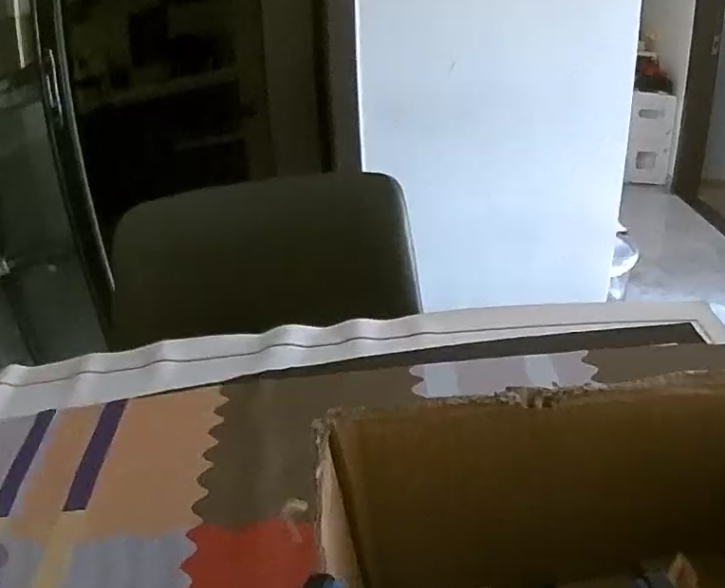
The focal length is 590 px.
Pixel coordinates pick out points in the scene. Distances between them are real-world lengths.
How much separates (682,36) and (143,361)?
3421mm

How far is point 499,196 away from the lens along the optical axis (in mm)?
1305

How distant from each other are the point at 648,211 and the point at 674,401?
119.02 inches

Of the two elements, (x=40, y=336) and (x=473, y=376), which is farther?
(x=40, y=336)

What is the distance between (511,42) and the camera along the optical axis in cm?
113.6

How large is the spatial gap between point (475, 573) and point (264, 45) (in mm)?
1379

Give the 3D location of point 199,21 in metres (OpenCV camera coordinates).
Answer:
(-0.971, -1.573, 2.984)

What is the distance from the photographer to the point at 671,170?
124.04 inches

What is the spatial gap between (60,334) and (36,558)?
1466mm

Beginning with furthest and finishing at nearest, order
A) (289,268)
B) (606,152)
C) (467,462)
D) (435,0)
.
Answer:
1. (606,152)
2. (435,0)
3. (289,268)
4. (467,462)

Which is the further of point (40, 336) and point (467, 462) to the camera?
point (40, 336)

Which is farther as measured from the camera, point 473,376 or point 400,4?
point 400,4

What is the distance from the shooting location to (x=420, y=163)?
127.3cm

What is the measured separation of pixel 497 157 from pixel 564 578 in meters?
1.104

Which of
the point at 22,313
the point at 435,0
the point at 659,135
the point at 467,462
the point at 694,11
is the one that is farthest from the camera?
the point at 659,135

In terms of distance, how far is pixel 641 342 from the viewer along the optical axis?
0.511 m

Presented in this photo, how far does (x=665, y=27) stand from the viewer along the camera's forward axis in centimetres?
300.6

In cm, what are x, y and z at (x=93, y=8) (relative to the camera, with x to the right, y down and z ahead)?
(-164.8, -176.6, 291.7)

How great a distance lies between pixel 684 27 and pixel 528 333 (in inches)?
127.09

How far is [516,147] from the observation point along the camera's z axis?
1248mm

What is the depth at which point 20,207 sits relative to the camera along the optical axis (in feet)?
4.771

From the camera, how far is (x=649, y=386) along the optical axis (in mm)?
219

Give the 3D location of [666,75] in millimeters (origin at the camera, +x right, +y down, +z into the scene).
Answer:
(1724, -1443, 3059)
